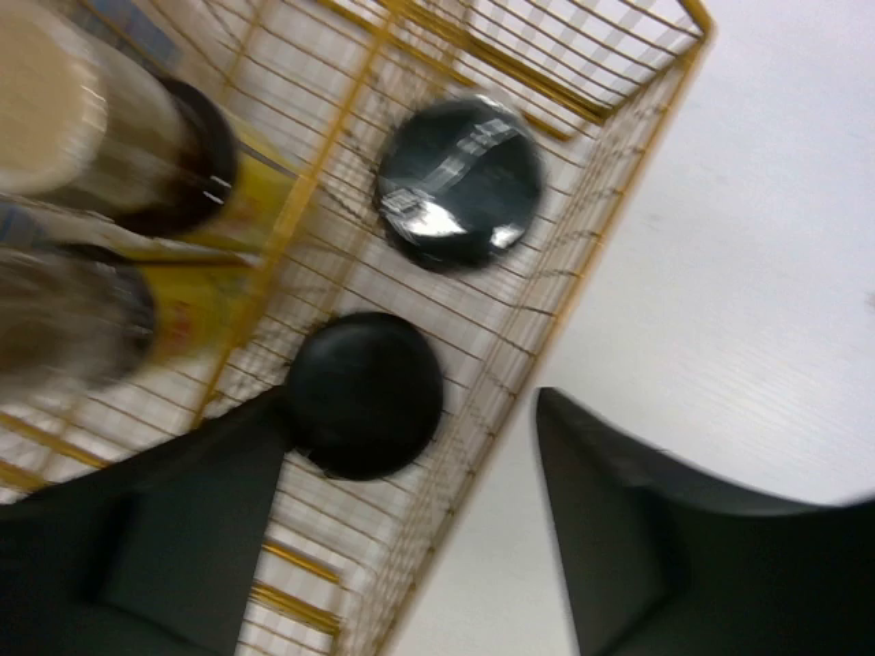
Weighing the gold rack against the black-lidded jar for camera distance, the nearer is the black-lidded jar.
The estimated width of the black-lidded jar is 3.8 cm.
